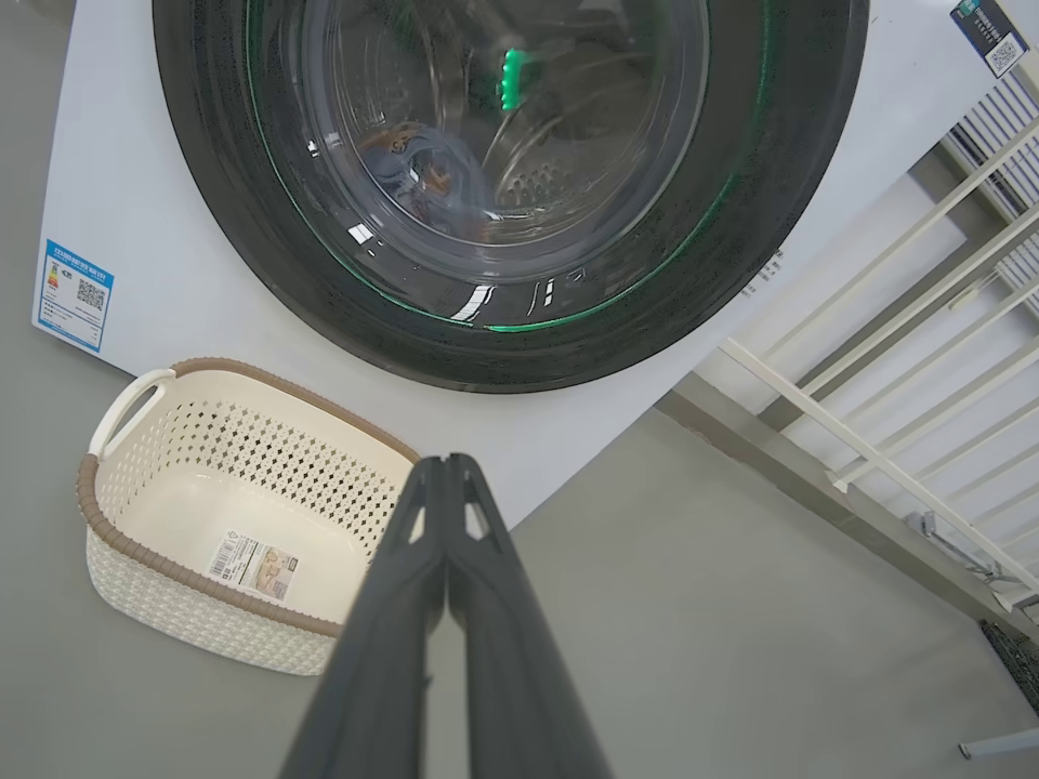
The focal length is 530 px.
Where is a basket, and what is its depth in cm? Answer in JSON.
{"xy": [238, 488], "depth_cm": 56.7}
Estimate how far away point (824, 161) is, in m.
0.362
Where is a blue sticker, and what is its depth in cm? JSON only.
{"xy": [75, 290], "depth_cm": 51.4}
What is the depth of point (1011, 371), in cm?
139.7
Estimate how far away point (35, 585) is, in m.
0.412
